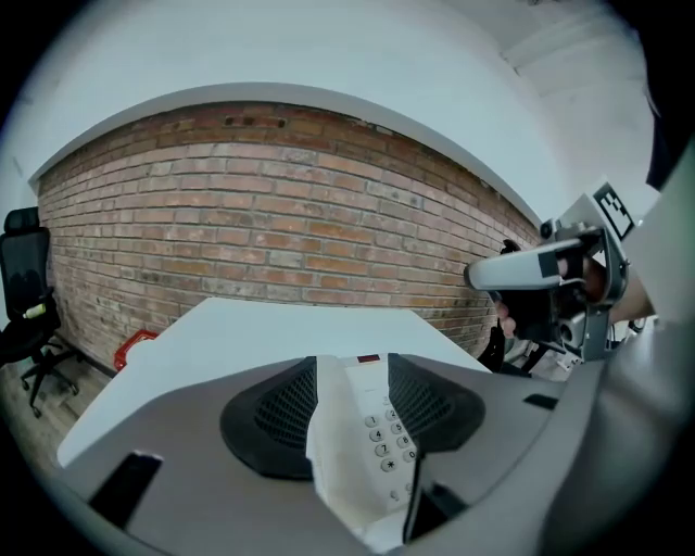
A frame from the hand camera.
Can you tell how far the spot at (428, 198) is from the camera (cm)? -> 60.3
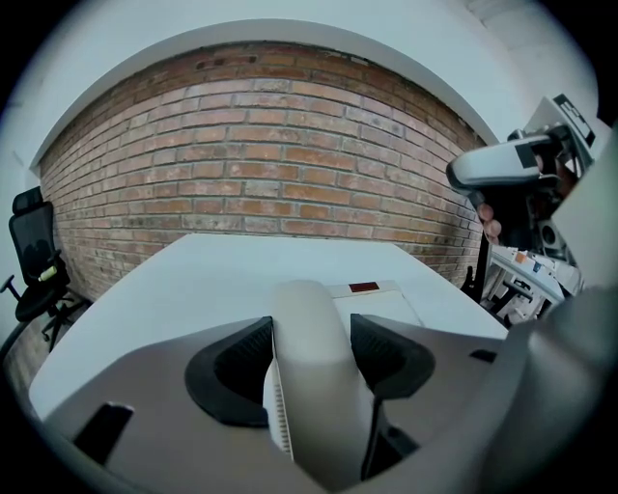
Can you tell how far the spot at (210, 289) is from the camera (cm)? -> 22.8
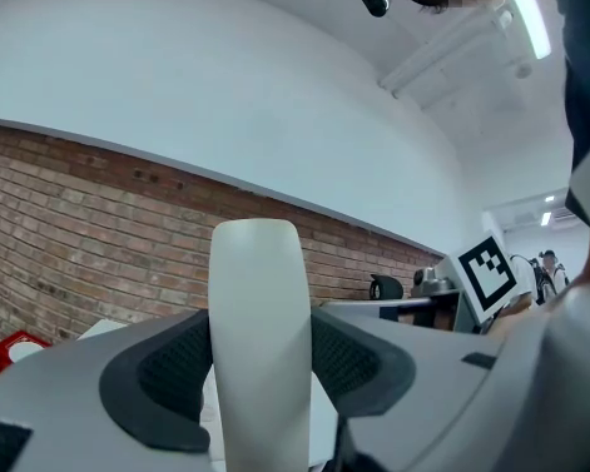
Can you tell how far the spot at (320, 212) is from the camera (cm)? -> 95.2
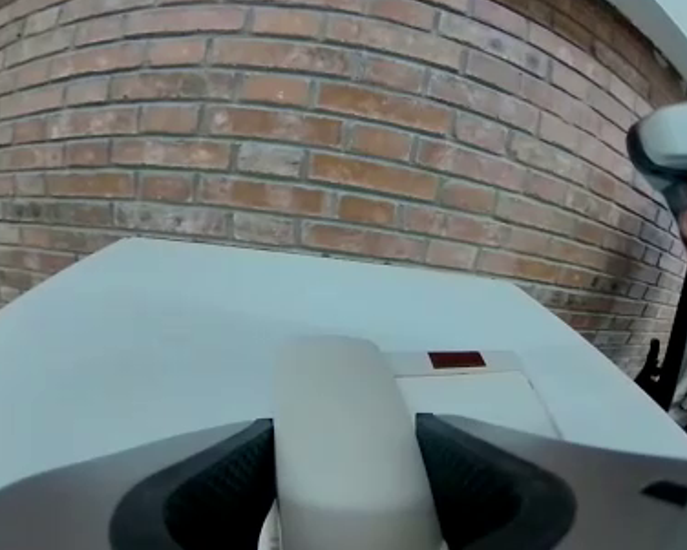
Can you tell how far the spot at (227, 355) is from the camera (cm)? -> 23.9
